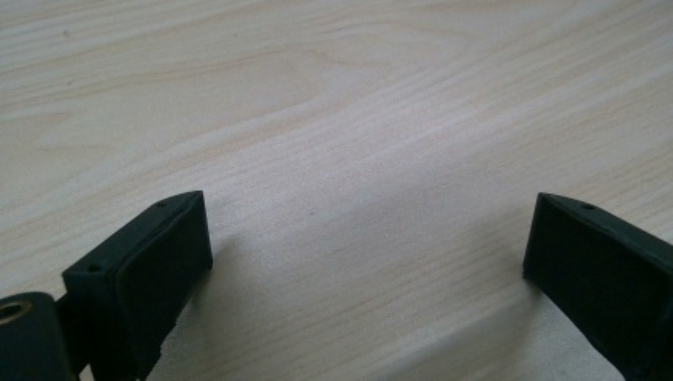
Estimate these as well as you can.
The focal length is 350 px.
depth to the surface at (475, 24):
15 centimeters
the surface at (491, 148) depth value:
12 centimeters
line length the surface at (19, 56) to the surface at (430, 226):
17 centimeters
